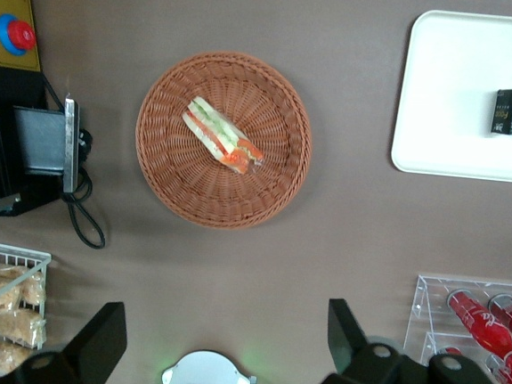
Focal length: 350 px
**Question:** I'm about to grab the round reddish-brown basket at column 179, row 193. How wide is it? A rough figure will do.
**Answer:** Best guess: 29 cm.

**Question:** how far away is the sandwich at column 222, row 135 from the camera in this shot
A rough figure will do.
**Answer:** Approximately 52 cm.

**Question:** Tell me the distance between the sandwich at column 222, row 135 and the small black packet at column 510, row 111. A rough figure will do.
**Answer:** roughly 46 cm

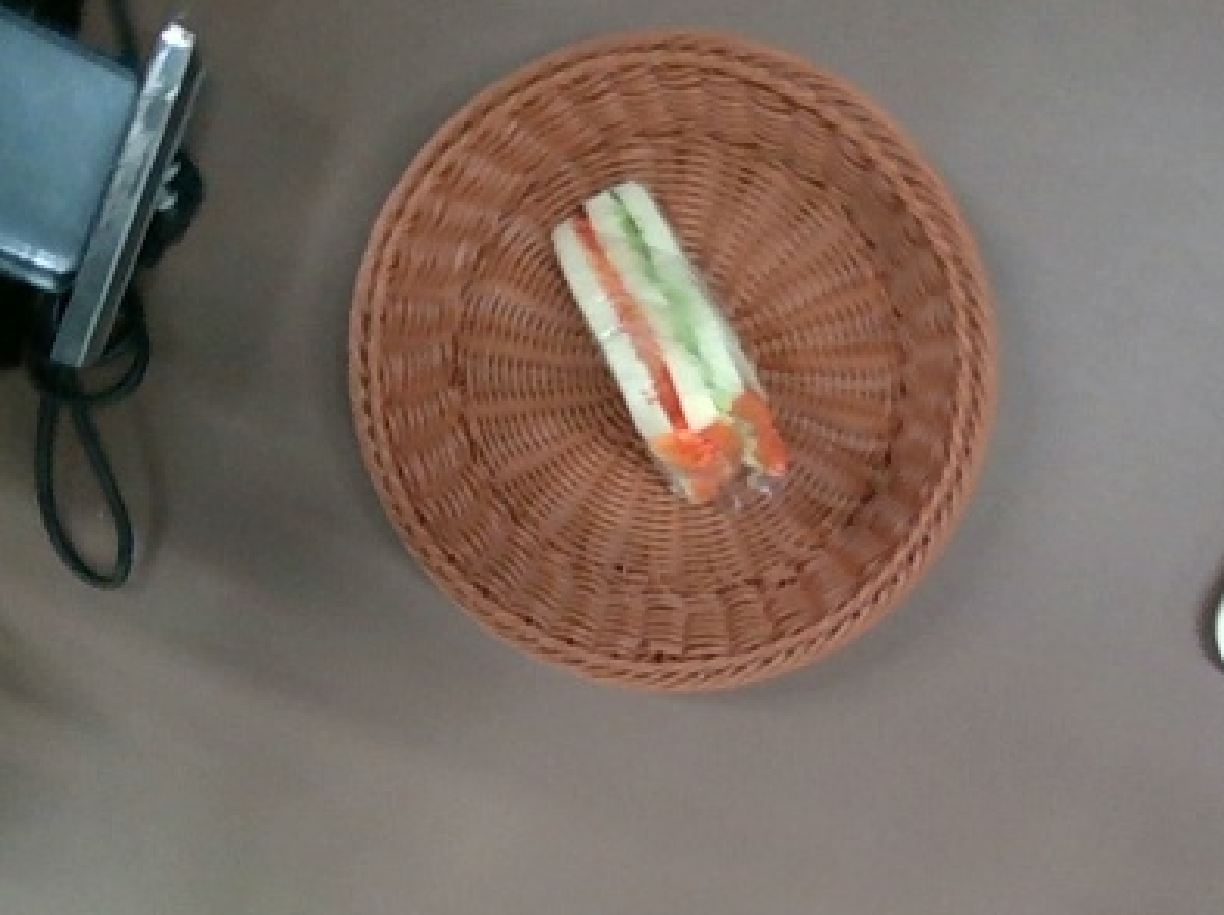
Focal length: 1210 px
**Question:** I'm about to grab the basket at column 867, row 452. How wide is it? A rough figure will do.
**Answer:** Best guess: 29 cm.

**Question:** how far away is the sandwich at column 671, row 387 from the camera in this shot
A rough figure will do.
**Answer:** Approximately 49 cm.

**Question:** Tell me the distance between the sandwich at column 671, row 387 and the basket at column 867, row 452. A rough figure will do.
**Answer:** roughly 14 cm

